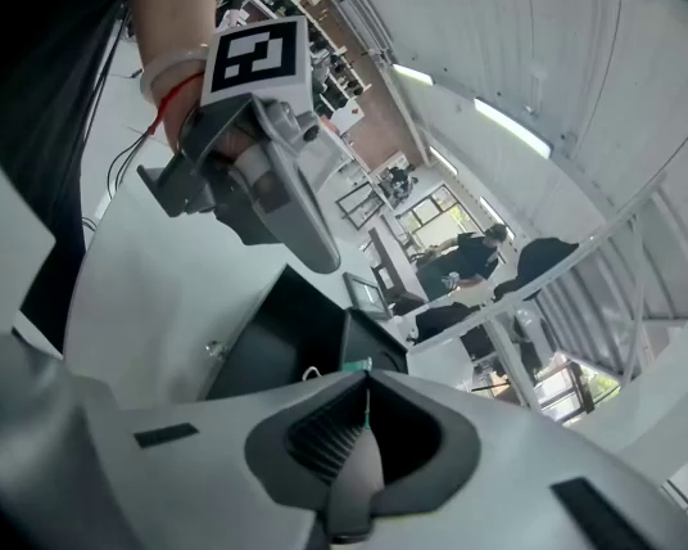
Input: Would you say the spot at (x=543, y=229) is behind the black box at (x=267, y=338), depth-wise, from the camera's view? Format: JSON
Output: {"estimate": true}
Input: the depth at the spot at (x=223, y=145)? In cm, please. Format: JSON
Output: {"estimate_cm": 9}
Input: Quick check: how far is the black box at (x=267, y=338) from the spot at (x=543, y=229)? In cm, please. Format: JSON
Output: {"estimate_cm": 413}
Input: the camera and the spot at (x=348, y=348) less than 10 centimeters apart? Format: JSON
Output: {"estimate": false}
